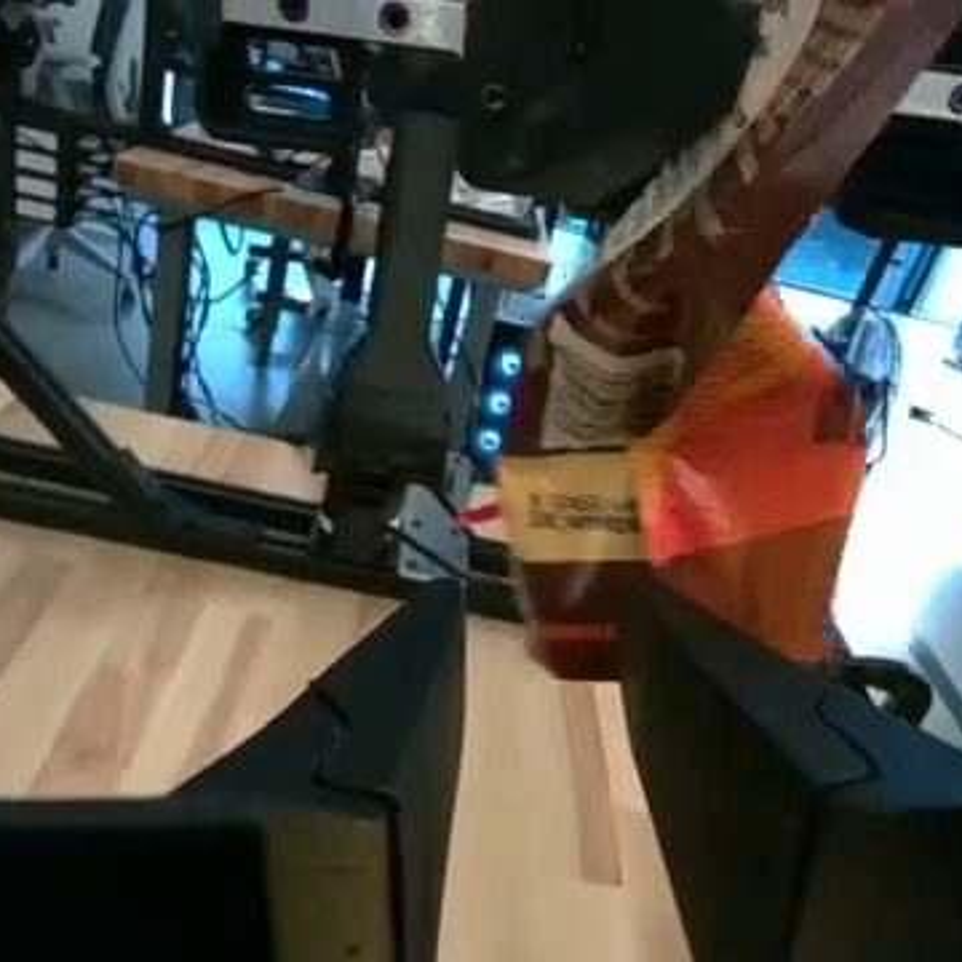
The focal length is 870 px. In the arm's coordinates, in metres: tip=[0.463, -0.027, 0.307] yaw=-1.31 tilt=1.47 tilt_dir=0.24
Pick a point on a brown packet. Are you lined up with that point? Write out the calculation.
Brown packet: at (698, 402)
Where the gripper would land if it went straight down: (560, 623)
Offset right in the picture ≈ 0.011 m
Offset up in the picture ≈ 0.010 m
Picture right, in the arm's axes = (cos(yaw), sin(yaw)) = (cos(-1.31), sin(-1.31)) = (0.258, -0.966)
Picture up, in the arm's axes = (-sin(yaw), cos(yaw)) = (0.966, 0.258)
Move = offset right × picture right + offset up × picture up = 0.011 × (0.258, -0.966) + 0.010 × (0.966, 0.258) = (0.012, -0.008) m
Goal = tip + move = (0.463, -0.027) + (0.012, -0.008) = (0.475, -0.035) m
Length of the move = √(0.012² + (-0.008)²) = 0.014 m
Lined up (within 0.02 m)? 0.014 < 0.02, so yes
